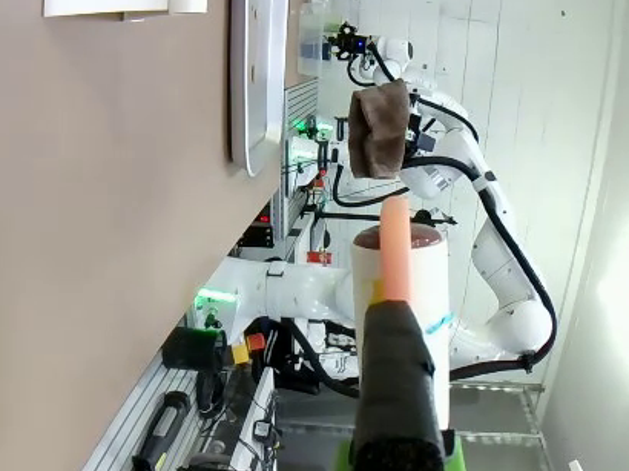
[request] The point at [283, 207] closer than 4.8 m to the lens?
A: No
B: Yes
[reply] B
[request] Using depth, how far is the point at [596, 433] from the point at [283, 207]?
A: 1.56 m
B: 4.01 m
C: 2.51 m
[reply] C
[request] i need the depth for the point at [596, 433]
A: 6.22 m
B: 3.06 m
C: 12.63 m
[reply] B
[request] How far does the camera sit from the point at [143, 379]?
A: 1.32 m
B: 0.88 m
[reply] B
